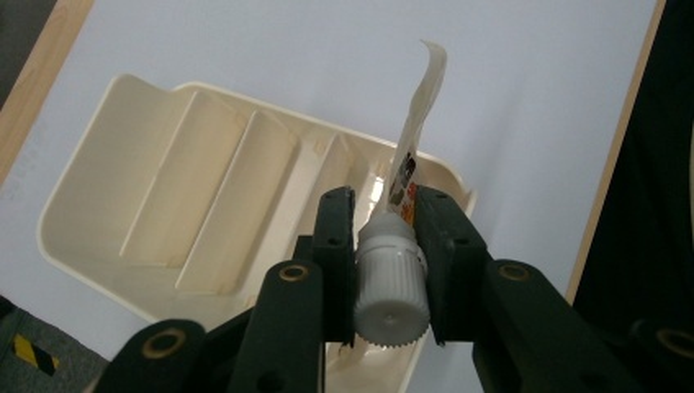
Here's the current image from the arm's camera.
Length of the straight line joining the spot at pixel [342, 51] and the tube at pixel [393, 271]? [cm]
25.1
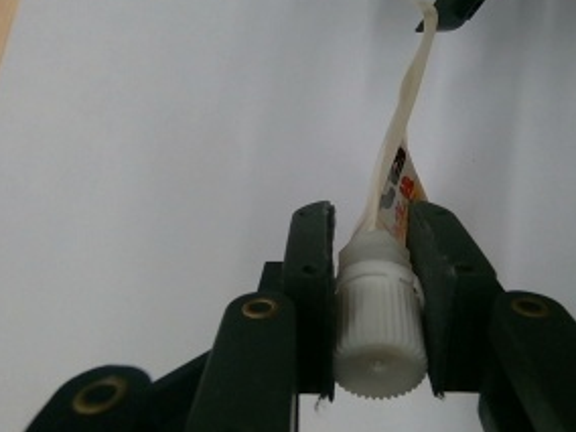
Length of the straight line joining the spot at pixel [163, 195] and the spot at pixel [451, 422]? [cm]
23.0
